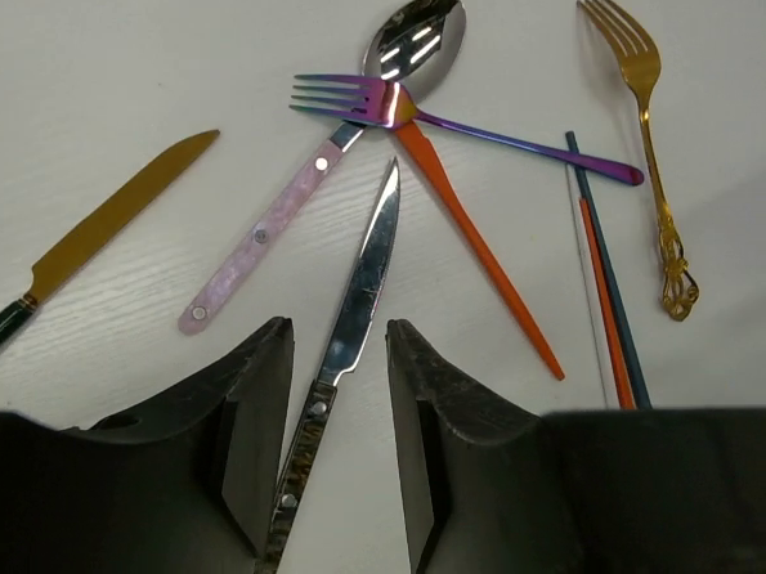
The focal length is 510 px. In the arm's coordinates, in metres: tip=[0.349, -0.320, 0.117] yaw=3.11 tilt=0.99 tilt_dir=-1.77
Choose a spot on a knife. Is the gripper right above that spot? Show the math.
Knife: at (94, 232)
Where the gripper would land: (297, 321)
Gap right in the image ~ -0.091 m
Gap up in the image ~ 0.041 m
Image right, in the arm's axes = (cos(yaw), sin(yaw)) = (cos(3.11), sin(3.11)) = (-1.000, 0.032)
Image up, in the arm's axes = (-sin(yaw), cos(yaw)) = (-0.032, -1.000)
Move = gap right * image right + gap up * image up = -0.091 * (-1.000, 0.032) + 0.041 * (-0.032, -1.000) = (0.090, -0.044) m
New position = tip + move = (0.349, -0.320) + (0.090, -0.044) = (0.439, -0.364) m
Distance to move = sqrt(0.090**2 + (-0.044)**2) = 0.100 m
Lined up (within 0.02 m)? 0.100 >= 0.02, so no
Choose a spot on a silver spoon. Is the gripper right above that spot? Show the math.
Silver spoon: at (403, 52)
Where the gripper would land: (297, 321)
Gap right in the image ~ 0.049 m
Gap up in the image ~ 0.130 m
Image right, in the arm's axes = (cos(yaw), sin(yaw)) = (cos(3.11), sin(3.11)) = (-1.000, 0.032)
Image up, in the arm's axes = (-sin(yaw), cos(yaw)) = (-0.032, -1.000)
Move = gap right * image right + gap up * image up = 0.049 * (-1.000, 0.032) + 0.130 * (-0.032, -1.000) = (-0.053, -0.128) m
New position = tip + move = (0.349, -0.320) + (-0.053, -0.128) = (0.296, -0.448) m
Distance to move = sqrt((-0.053)**2 + (-0.128)**2) = 0.139 m
Lined up (within 0.02 m)? 0.139 >= 0.02, so no
